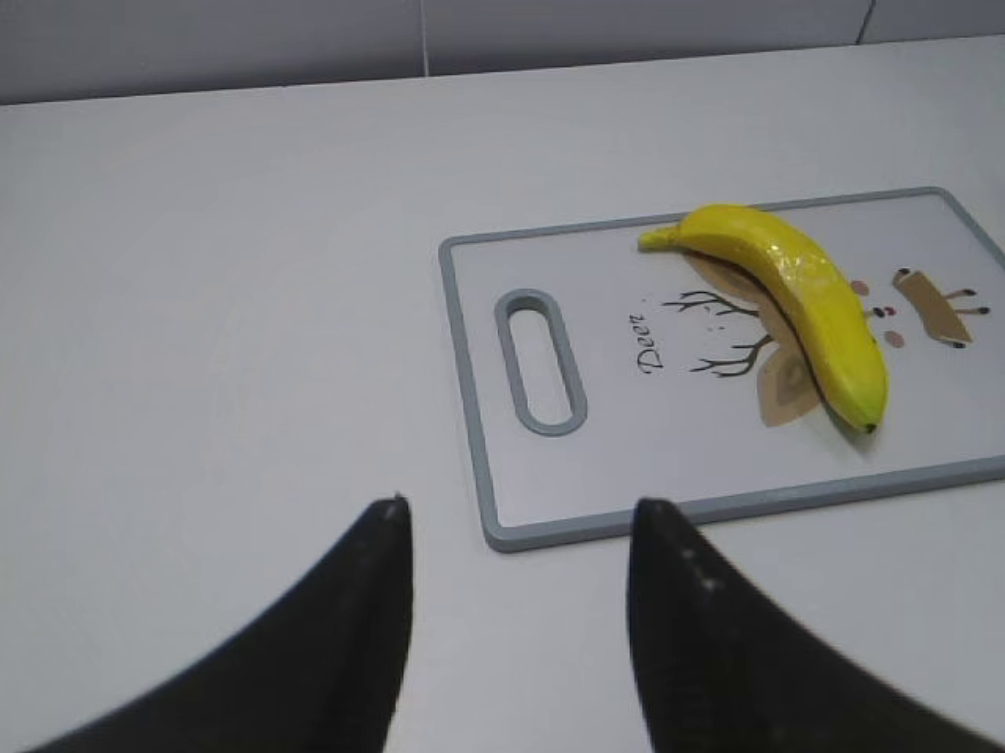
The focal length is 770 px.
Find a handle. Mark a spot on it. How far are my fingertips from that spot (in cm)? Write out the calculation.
Where the fingertips would meet: at (520, 562), depth ≈ 12.0 cm
Handle: at (525, 298), depth ≈ 47.7 cm
Ahead = object depth − fingertip depth = 47.7 − 12.0 = 35.7 cm
Right of the fingertips ≈ 1.0 cm
Down from the fingertips ≈ -6.7 cm
Straight-line distance = √(ahead² + right² + down²) = √(35.7² + 1.0² + (-6.7)²) = 36.3 cm
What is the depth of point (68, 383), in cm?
44.1
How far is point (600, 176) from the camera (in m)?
0.563
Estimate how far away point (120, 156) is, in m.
0.587
